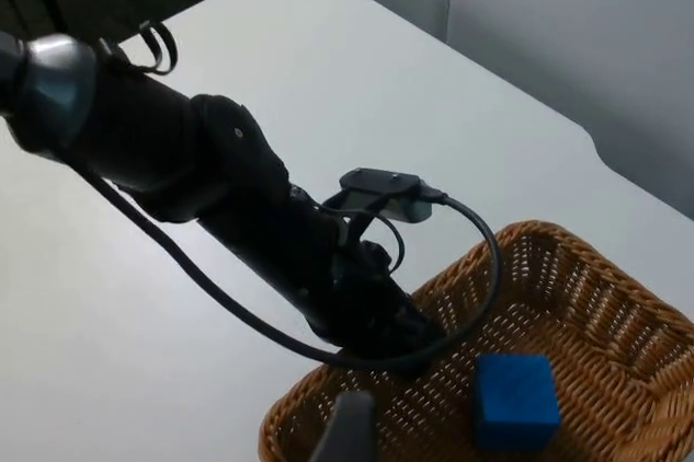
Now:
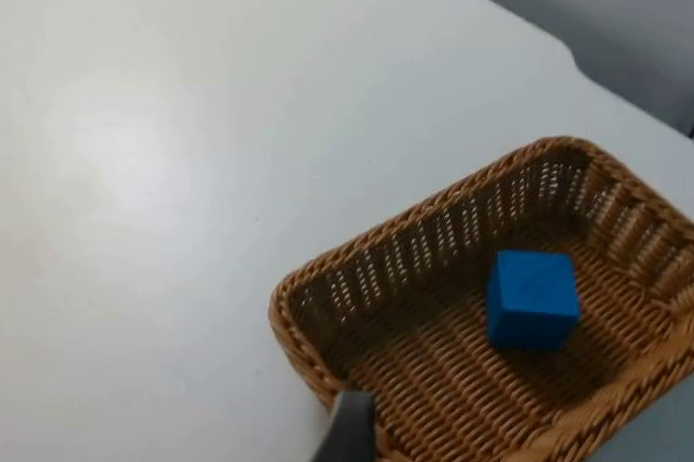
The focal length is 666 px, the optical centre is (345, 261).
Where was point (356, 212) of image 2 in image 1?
hidden
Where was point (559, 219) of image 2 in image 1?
[536, 301]
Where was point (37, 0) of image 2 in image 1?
hidden
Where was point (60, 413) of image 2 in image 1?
out of view
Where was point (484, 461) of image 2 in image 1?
out of view
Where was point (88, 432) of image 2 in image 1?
out of view
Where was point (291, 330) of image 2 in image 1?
out of view
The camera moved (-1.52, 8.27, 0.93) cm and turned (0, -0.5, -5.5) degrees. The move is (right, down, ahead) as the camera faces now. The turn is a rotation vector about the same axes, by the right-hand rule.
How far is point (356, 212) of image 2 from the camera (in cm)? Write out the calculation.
Match in image 1: hidden, so can't triangulate
Depth by eye ≈ 55.9 cm
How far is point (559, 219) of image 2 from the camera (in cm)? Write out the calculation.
Match in image 1: (536, 301)
Lens distortion: small
Without the rotation = (536, 301) rotated by (0, 0.5, 5.5) degrees = (538, 320)
Disparity in y = 320 − 219 = 101 px
Pixels from centre = 320 − 261 = 59 px
Depth = (focal length × move down − pixels from centre × move ahead) / disparity = (666 × 8.27 − 59 × 0.93) / 101 = (5507.82 − 54.87) / 101 = 5452.95 / 101 = 54.0 cm
